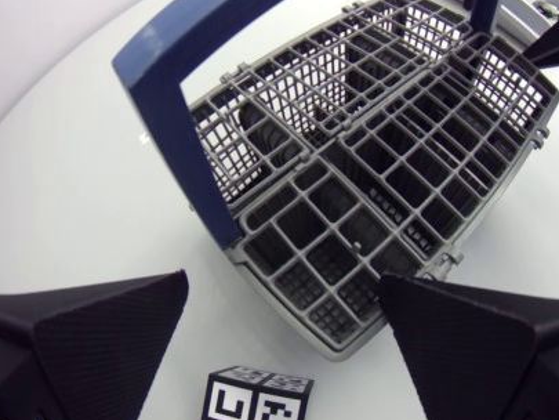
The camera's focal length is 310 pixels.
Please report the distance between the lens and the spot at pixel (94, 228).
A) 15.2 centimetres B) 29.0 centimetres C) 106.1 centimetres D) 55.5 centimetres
B) 29.0 centimetres
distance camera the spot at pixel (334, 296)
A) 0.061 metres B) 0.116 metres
B) 0.116 metres
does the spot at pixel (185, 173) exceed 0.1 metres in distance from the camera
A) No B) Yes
A) No
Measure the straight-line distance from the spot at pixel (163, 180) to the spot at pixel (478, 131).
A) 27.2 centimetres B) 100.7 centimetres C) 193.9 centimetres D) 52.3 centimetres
A) 27.2 centimetres
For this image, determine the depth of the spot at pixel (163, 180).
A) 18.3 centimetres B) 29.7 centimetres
B) 29.7 centimetres
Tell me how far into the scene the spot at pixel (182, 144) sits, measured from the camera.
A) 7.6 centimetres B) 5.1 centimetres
A) 7.6 centimetres
